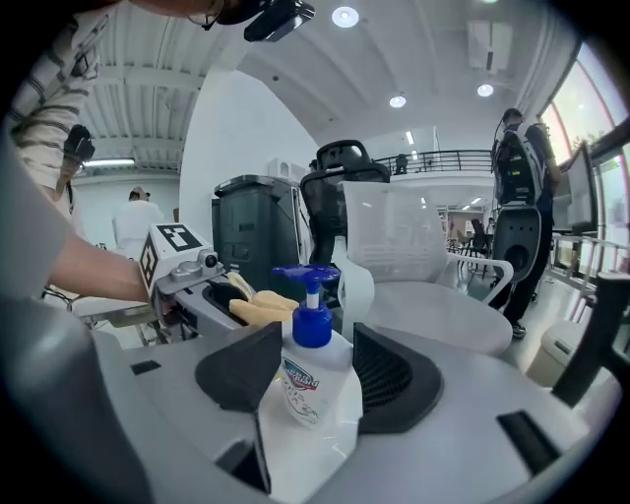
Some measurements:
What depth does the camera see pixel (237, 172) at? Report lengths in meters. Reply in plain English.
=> Somewhere near 1.74m.
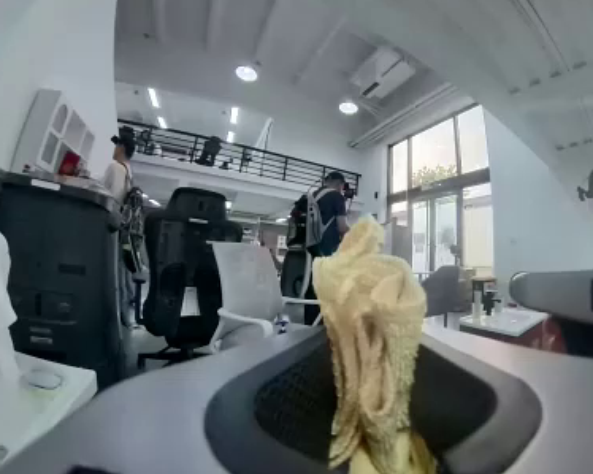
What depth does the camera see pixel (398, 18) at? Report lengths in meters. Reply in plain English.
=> Somewhere near 1.01m.
